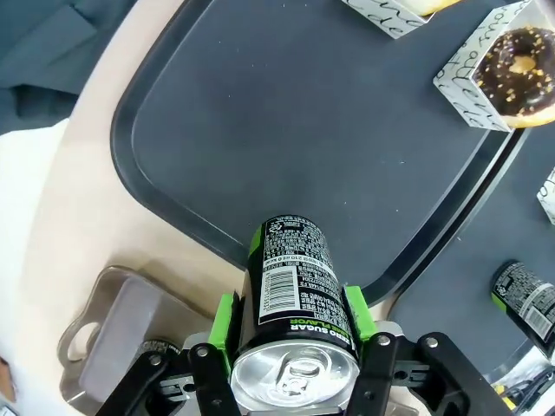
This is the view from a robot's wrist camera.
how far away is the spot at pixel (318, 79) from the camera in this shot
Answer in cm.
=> roughly 20.4 cm
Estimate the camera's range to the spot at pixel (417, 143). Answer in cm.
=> roughly 22.3 cm
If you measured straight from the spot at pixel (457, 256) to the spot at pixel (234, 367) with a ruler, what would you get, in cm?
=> roughly 24.1 cm
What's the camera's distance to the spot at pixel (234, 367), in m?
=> roughly 0.099 m
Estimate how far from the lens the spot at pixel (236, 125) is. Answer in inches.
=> roughly 8.4 in
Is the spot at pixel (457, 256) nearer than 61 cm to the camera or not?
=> yes
